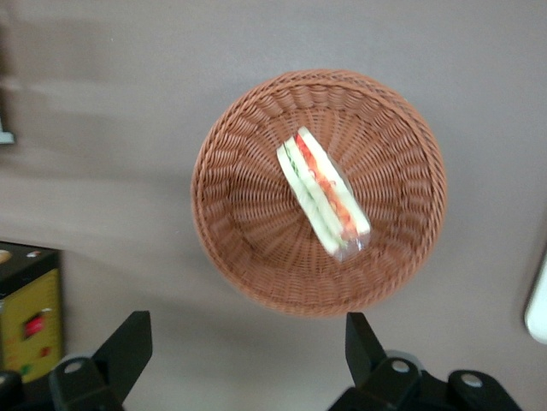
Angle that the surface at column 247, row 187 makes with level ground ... 6°
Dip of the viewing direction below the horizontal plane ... 76°
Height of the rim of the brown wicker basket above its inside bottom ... 4.5 cm
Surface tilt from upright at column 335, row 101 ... 30°
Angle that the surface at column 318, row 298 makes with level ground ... 56°
